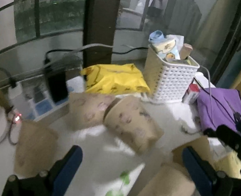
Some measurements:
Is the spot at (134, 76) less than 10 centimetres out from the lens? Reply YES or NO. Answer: NO
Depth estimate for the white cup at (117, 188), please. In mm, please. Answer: 118 millimetres
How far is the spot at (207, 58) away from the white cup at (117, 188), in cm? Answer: 91.6 centimetres
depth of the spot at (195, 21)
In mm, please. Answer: 438 millimetres
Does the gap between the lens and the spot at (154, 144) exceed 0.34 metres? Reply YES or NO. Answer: NO
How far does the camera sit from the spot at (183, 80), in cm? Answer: 25.9 centimetres
